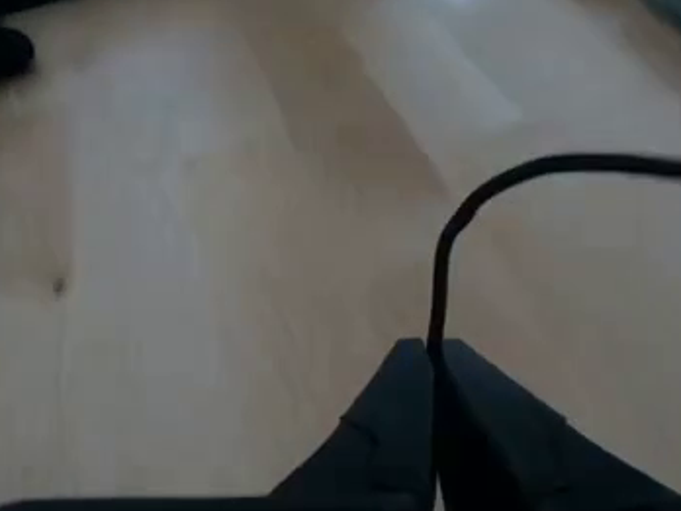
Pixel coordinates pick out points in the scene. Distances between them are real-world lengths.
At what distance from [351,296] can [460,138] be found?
8.5cm

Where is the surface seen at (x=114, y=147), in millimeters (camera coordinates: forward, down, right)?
(268, -44, -93)

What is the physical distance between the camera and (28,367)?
0.632ft

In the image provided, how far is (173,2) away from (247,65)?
0.309ft

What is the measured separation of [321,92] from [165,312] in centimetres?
12.4

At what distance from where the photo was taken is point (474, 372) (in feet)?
0.290

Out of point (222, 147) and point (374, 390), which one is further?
point (222, 147)

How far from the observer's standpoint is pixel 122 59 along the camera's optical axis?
12.65 inches

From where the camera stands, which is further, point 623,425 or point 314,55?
point 314,55

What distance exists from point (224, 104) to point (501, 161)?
0.406ft

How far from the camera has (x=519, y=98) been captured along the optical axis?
0.831 ft

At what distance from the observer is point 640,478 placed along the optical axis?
0.198 feet

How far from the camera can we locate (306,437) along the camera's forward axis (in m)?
0.164

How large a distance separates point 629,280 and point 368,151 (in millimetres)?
106

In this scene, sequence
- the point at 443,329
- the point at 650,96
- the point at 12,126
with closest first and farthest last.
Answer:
the point at 443,329, the point at 650,96, the point at 12,126

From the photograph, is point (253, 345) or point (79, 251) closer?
point (253, 345)

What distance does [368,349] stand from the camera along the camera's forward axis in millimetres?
180

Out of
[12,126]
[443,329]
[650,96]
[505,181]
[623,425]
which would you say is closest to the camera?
[623,425]

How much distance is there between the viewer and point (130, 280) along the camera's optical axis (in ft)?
0.696

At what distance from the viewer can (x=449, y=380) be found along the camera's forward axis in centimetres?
8.6

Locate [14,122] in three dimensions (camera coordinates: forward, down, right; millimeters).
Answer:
(293, -60, -146)

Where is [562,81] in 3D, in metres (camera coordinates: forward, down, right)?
(0.258, -0.072, 0.091)
